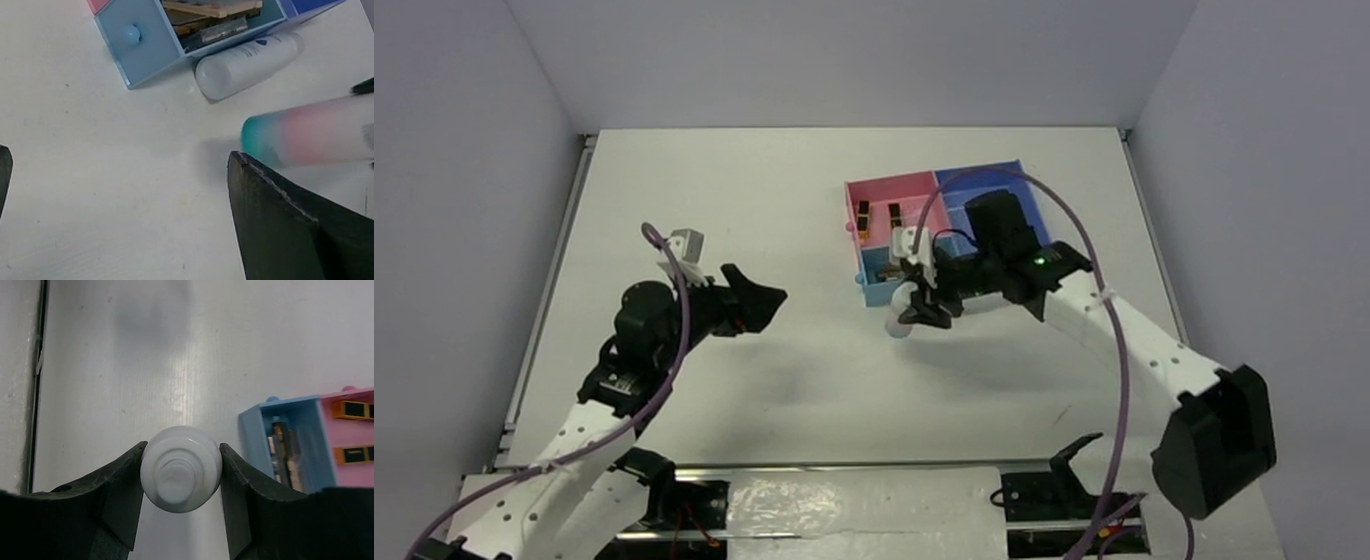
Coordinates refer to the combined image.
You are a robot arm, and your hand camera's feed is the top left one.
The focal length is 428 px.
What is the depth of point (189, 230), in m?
0.371
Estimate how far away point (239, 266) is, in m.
0.390
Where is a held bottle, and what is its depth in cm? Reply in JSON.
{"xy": [351, 135], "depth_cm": 26.9}
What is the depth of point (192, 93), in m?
0.423
